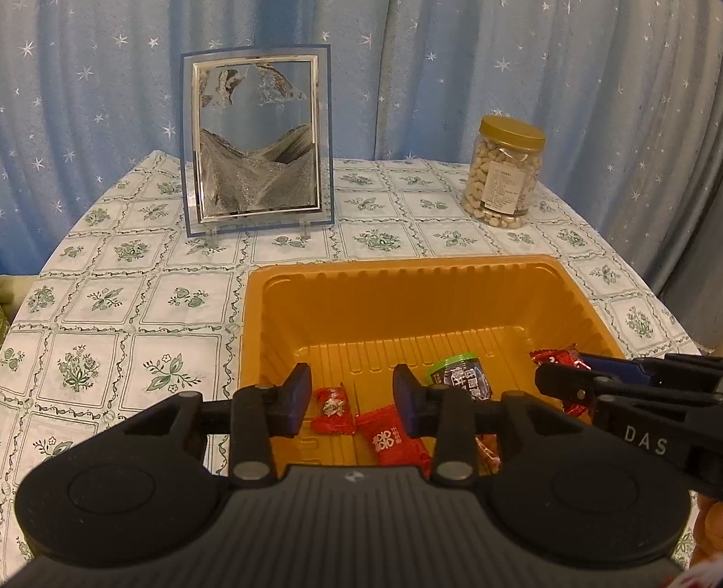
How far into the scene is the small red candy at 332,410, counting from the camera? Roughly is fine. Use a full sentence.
The estimated depth of the small red candy at 332,410 from the camera is 22 cm.
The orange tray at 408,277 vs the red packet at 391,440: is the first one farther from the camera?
yes
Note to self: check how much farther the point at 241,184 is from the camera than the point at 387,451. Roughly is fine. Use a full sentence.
The depth gap between the point at 387,451 and the farther point at 241,184 is 16 cm.
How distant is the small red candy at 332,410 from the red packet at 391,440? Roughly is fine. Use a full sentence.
The red packet at 391,440 and the small red candy at 332,410 sit about 5 cm from each other.
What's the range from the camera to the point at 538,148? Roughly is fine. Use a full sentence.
The point at 538,148 is at a depth of 39 cm.
